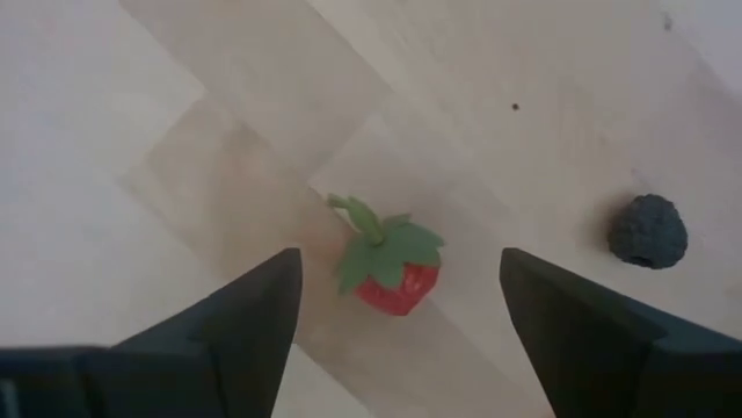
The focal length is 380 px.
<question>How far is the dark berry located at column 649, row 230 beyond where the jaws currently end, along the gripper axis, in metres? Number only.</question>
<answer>0.032</answer>
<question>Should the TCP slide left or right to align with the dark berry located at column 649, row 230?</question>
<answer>right</answer>
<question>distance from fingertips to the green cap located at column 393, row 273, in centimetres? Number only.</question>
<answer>0.4</answer>
